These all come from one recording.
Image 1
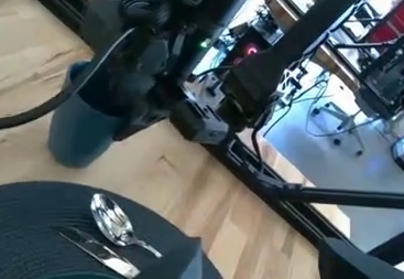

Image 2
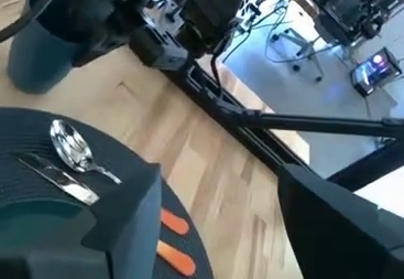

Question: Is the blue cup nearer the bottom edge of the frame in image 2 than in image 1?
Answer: no

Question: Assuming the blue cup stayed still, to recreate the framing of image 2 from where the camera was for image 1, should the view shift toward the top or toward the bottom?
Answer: toward the bottom

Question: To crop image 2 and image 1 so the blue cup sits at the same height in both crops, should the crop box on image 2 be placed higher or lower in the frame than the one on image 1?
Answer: higher

